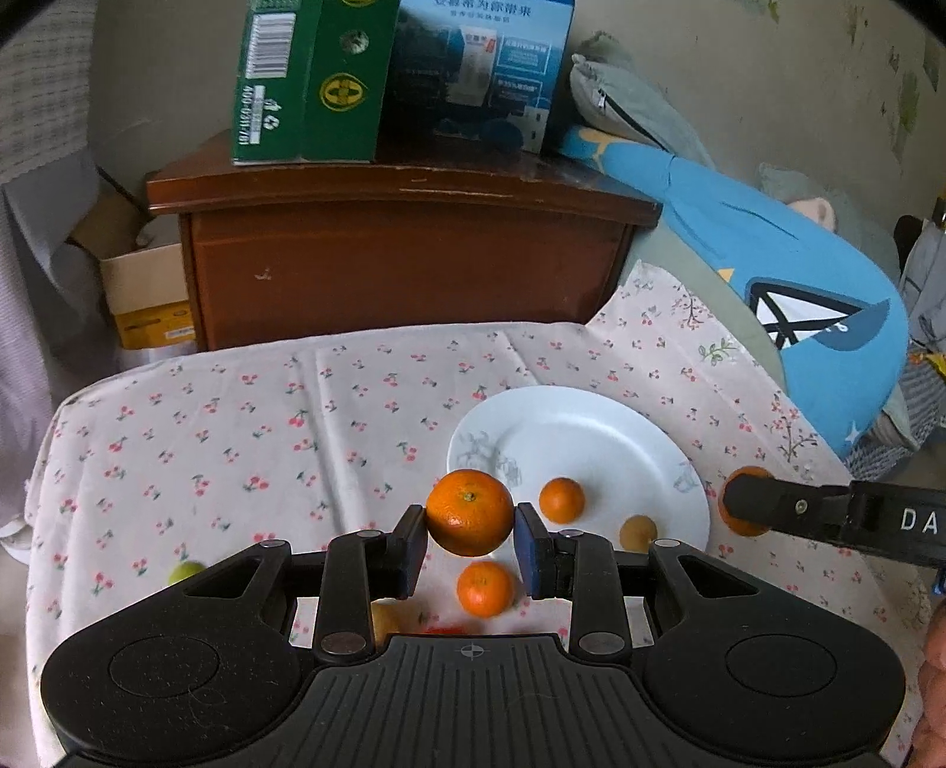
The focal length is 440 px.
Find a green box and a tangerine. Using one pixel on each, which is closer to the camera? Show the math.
Green box: pixel (313, 59), depth ≈ 22.5 cm
Tangerine: pixel (467, 507), depth ≈ 13.9 cm
Compare the depths: 13.9 < 22.5
Closer to the camera: tangerine
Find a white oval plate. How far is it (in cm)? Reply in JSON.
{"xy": [527, 436], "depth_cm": 34.3}
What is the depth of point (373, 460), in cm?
30.2
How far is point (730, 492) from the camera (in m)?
0.155
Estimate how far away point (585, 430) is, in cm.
36.1
